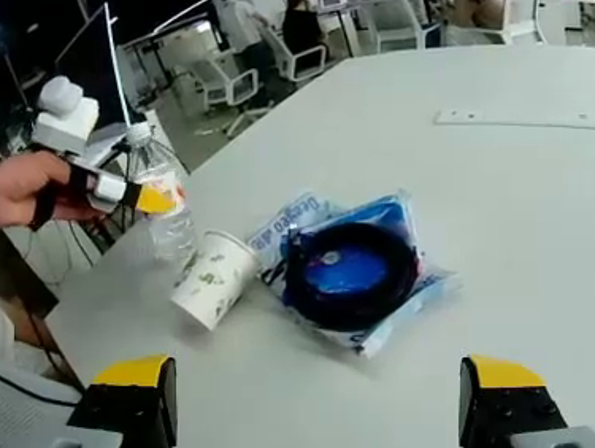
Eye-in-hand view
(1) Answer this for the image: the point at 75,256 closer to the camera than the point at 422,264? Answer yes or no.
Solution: No.
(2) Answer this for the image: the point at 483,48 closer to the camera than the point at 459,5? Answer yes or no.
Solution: Yes.
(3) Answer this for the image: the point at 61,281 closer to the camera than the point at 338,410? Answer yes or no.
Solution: No.
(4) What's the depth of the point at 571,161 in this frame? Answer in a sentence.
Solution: The camera is 30.1 centimetres from the point at 571,161.
